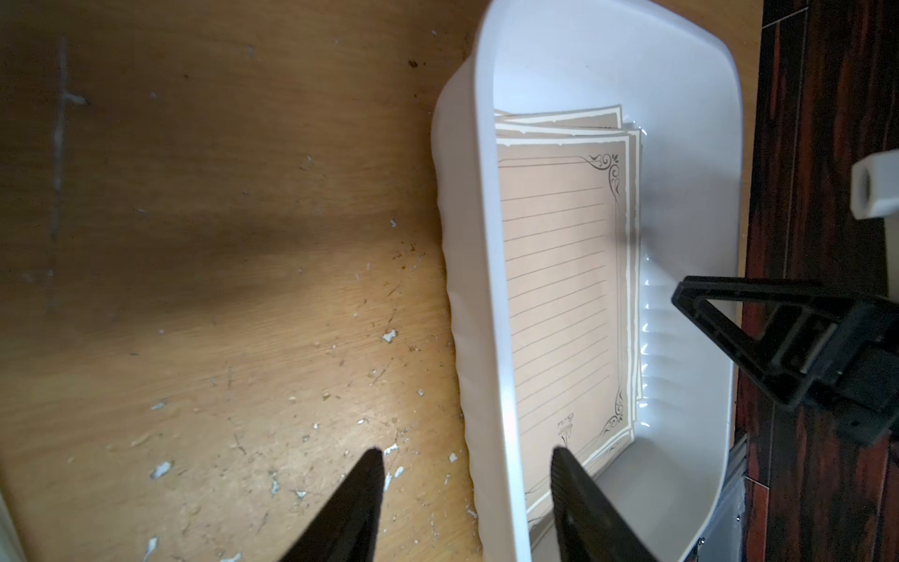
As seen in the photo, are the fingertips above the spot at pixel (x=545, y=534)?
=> yep
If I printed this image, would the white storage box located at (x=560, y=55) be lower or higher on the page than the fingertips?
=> higher
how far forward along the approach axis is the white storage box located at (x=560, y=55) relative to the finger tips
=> 126 mm
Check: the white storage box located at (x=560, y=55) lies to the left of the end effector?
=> nope
